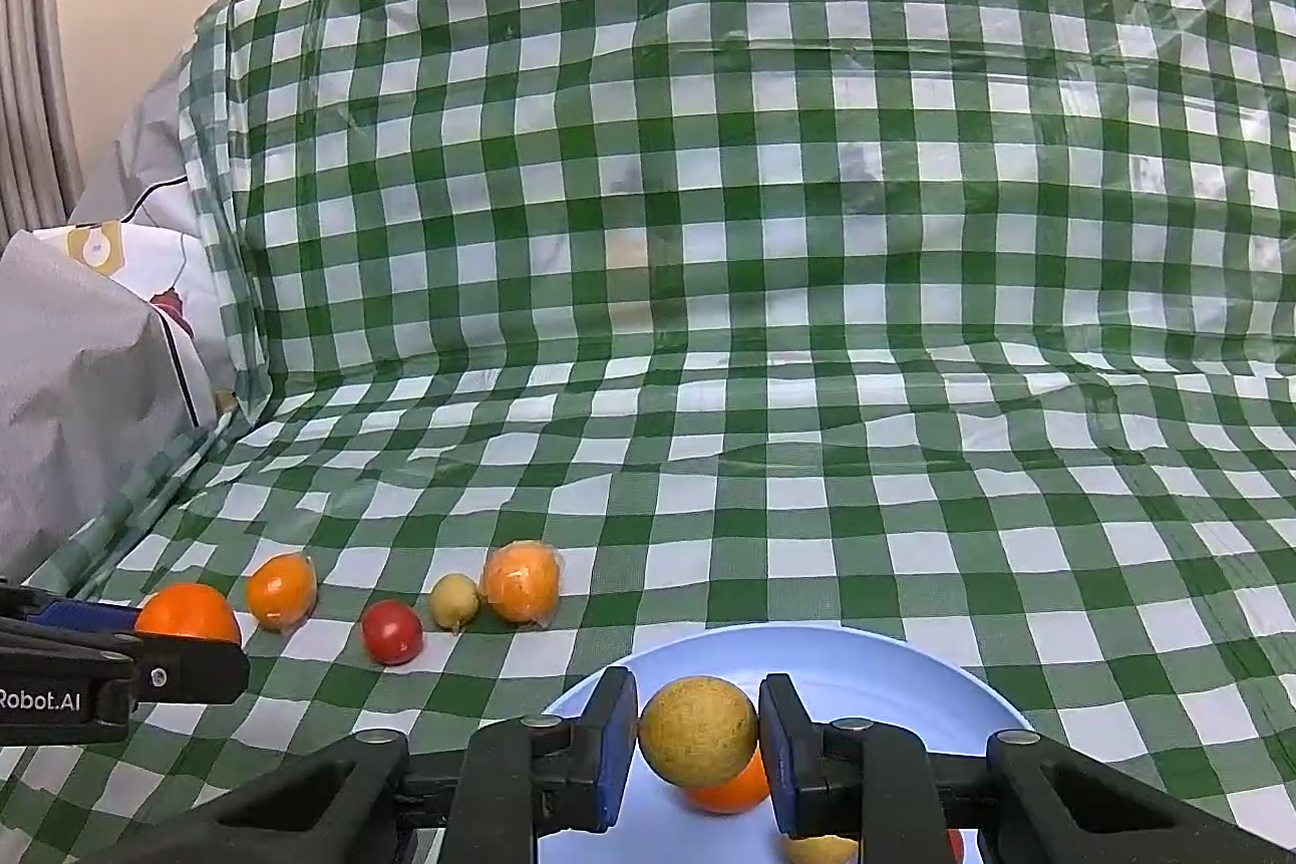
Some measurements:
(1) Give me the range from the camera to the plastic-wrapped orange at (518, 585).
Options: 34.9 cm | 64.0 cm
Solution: 34.9 cm
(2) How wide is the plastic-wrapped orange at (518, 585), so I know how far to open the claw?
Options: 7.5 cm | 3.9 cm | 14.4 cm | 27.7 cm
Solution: 3.9 cm
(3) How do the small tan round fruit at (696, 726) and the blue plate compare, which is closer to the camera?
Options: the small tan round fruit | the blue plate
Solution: the small tan round fruit
